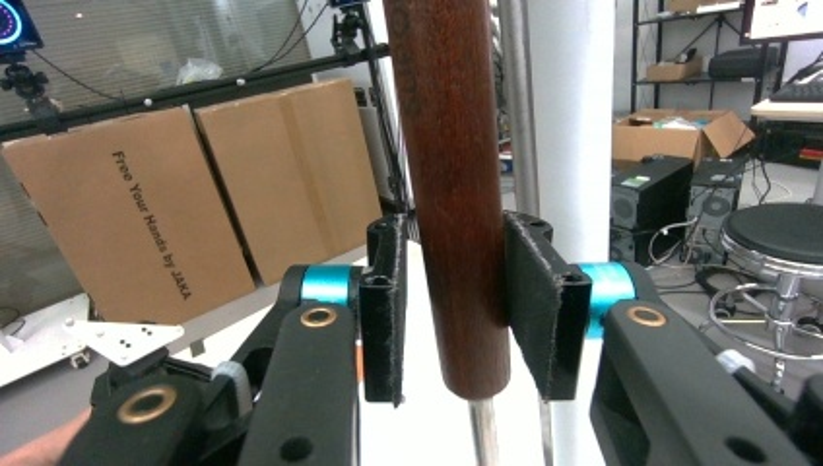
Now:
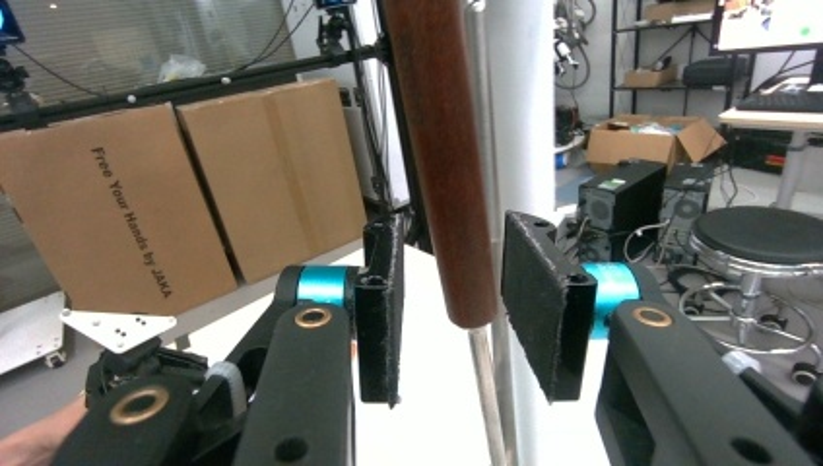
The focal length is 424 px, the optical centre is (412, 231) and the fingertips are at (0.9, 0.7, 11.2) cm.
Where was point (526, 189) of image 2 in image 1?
[574, 186]
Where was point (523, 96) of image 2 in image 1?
[572, 86]
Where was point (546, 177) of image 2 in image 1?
[599, 173]
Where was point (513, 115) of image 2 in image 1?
[559, 108]
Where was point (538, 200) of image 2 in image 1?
[585, 198]
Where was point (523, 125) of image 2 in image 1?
[571, 118]
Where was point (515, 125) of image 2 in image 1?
[561, 118]
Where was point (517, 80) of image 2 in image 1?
[565, 69]
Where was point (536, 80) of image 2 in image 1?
[588, 68]
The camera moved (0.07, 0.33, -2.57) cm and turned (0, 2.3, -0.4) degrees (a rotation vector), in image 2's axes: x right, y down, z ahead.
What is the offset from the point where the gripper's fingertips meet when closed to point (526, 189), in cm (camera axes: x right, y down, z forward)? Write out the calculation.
In image 1: (574, 186)
Lens distortion: small
With the camera's turn undone = (574, 186) rotated by (0, -2.3, 0.4) degrees = (555, 188)
Parallax in x = 555 − 526 = 29 px
Pixels from centre = 555 − 412 = 143 px
Depth = (focal length × move right − pixels from centre × move ahead) / parallax = (424 × 0.07 − 143 × (-2.57)) / 29 = (29.68 − (-367.51)) / 29 = 397.19 / 29 = 13.7 cm
Right of the camera = (x − centre x) × depth / focal length = (526 − 412) × 13.7 / 424 = 3.7 cm
Down from the camera = (y − centre y) × depth / focal length = (189 − 231) × 13.7 / 424 = -1.4 cm
Offset = (right, down, depth) − fingertips = (3.7, -1.4, 13.7) − (0.9, 0.7, 11.2) = (2.8, -2.1, 2.5) cm
Between the fingers? no
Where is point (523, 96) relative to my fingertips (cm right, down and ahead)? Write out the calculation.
In image 1: (572, 86)
Lens distortion: small
With the camera's turn undone = (572, 86) rotated by (0, -2.3, 0.4) degrees = (554, 89)
Parallax in x = 554 − 523 = 31 px
Pixels from centre = 554 − 412 = 142 px
Depth = (focal length × move right − pixels from centre × move ahead) / parallax = (424 × 0.07 − 142 × (-2.57)) / 31 = (29.68 − (-364.94)) / 31 = 394.62 / 31 = 12.7 cm
Right of the camera = (x − centre x) × depth / focal length = (523 − 412) × 12.7 / 424 = 3.3 cm
Down from the camera = (y − centre y) × depth / focal length = (96 − 231) × 12.7 / 424 = -4.0 cm
Offset = (right, down, depth) − fingertips = (3.3, -4.0, 12.7) − (0.9, 0.7, 11.2) = (2.4, -4.7, 1.5) cm
Between the fingers? no
